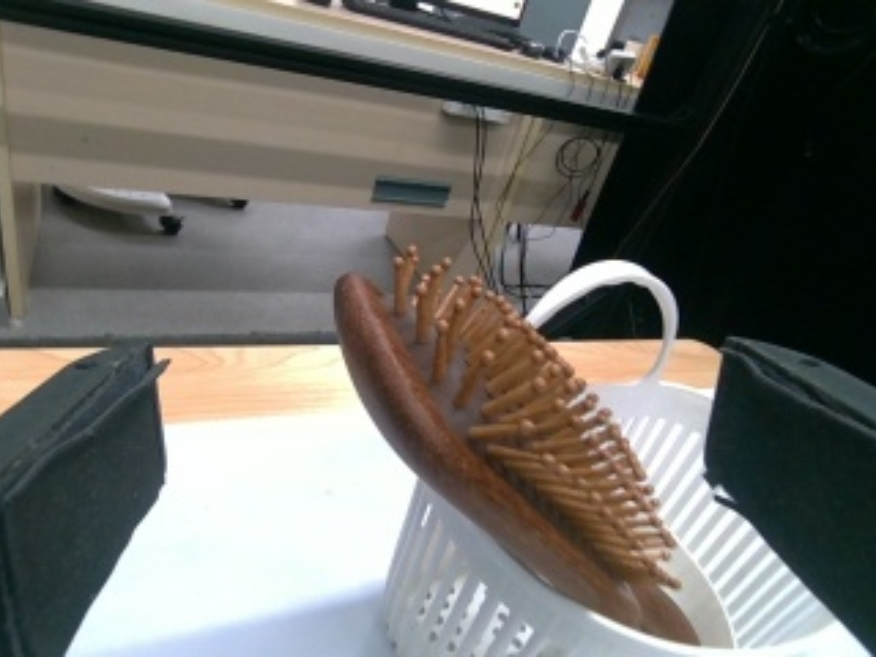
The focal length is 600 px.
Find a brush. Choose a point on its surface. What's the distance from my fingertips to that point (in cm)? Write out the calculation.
Where the fingertips would meet: at (423, 367), depth ≈ 11.4 cm
Brush: at (491, 417), depth ≈ 12.9 cm
Ahead = object depth - fingertip depth = 12.9 - 11.4 = 1.5 cm
Right of the fingertips ≈ 1.6 cm
Down from the fingertips ≈ 1.2 cm
Distance = sqrt(ahead^2 + right^2 + down^2) = sqrt(1.5^2 + 1.6^2 + 1.2^2) = 2.5 cm
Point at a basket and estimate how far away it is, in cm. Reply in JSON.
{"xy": [466, 606], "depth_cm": 18.7}
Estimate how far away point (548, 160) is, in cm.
156.2
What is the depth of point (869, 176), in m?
1.160
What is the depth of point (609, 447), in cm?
15.0
